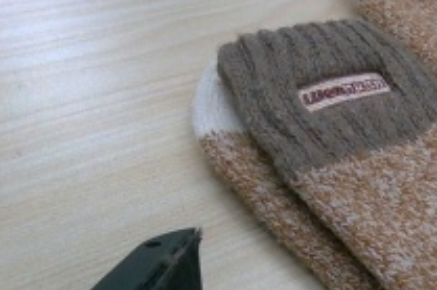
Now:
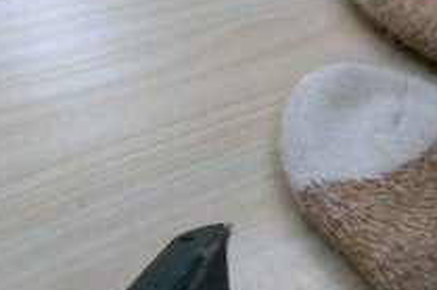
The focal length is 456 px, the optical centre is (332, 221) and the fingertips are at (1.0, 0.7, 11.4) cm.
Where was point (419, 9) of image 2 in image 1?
[397, 9]
